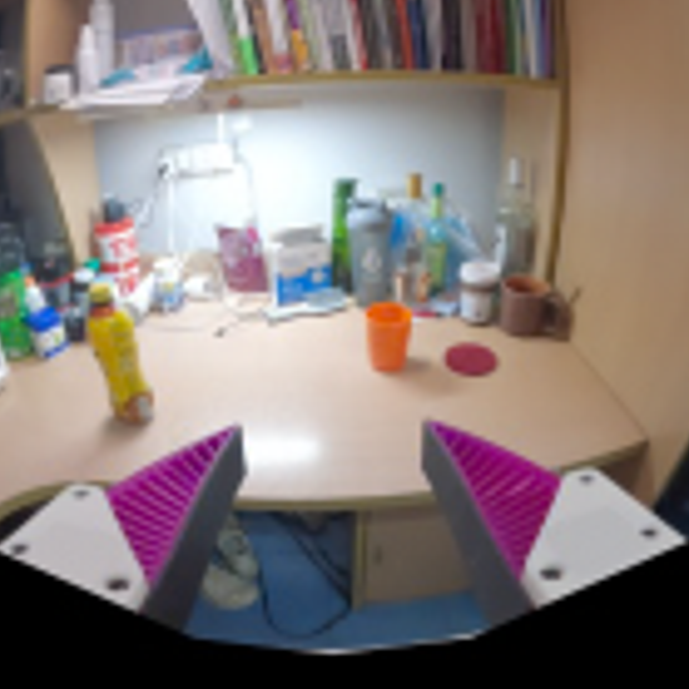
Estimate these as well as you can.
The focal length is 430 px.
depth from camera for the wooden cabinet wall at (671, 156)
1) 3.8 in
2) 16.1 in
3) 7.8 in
2)
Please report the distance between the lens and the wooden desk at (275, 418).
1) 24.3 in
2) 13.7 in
1)
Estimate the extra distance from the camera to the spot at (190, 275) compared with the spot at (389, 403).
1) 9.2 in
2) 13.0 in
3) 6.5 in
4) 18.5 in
2)
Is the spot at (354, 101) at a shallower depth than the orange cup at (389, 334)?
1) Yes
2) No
2)
